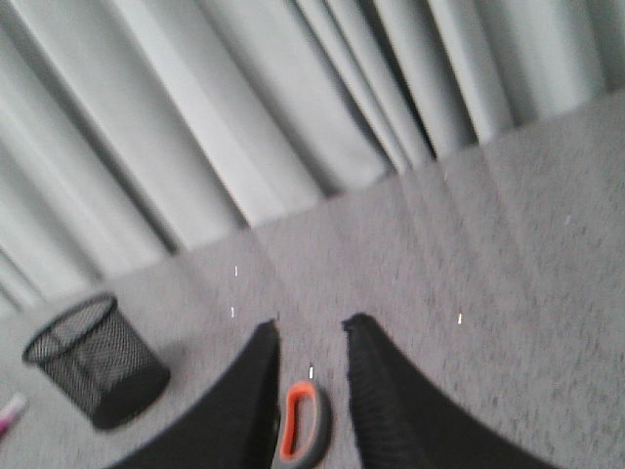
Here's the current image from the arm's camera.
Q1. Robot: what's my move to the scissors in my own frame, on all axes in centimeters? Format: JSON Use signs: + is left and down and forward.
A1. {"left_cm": 0.3, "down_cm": 17.0, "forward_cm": 13.3}

